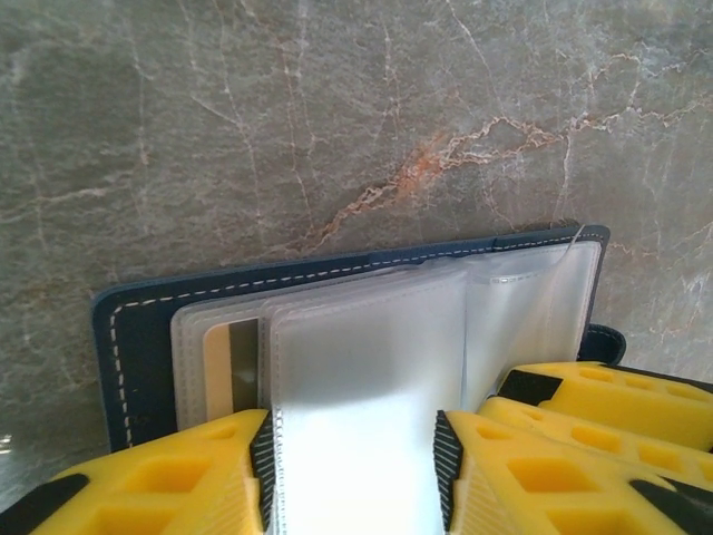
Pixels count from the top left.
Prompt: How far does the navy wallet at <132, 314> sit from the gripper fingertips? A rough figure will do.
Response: The distance from the fingertips to the navy wallet at <132, 314> is 0.05 m.

